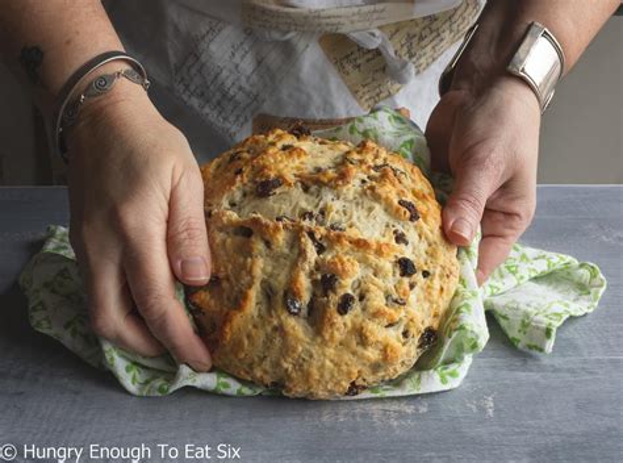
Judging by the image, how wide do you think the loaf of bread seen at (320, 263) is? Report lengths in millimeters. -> Maybe 188 millimeters.
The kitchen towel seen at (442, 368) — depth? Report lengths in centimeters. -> Approximately 97.8 centimeters.
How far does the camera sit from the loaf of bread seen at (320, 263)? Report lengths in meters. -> Around 0.940 meters.
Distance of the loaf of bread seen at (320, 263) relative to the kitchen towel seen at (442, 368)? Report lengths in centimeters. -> That's roughly 12.0 centimeters.
